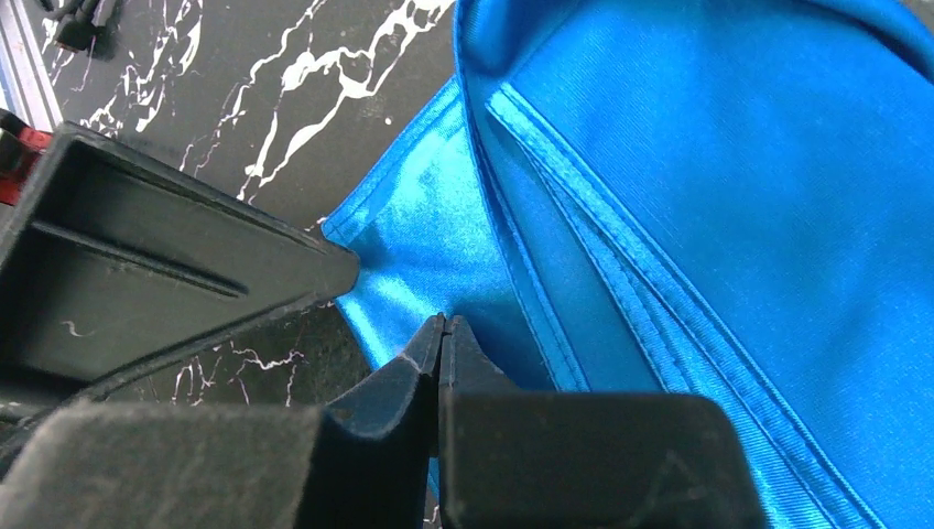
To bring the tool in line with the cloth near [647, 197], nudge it right.
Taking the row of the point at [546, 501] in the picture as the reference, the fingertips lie above it.
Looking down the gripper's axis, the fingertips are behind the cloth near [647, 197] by 0.9cm.
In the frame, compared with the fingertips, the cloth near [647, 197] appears higher.
